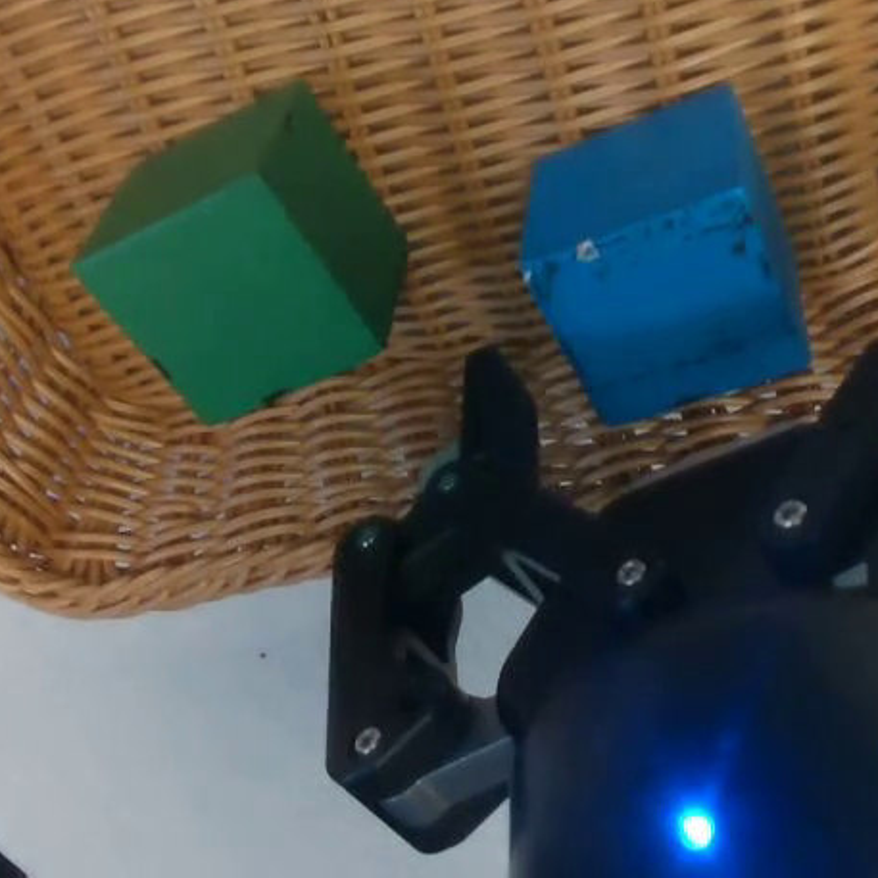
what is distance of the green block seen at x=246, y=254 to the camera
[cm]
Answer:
25.1 centimeters
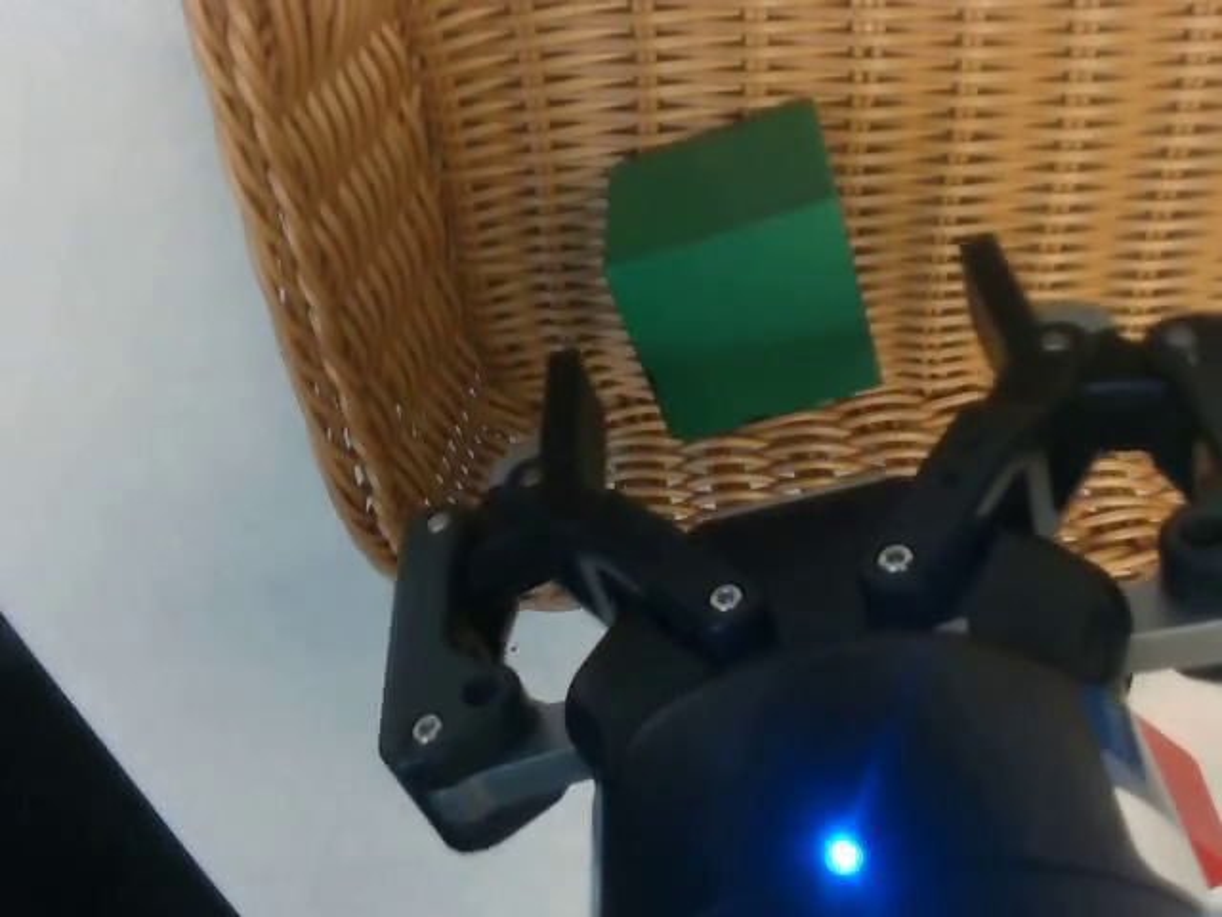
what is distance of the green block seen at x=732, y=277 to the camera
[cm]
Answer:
24.8 centimeters
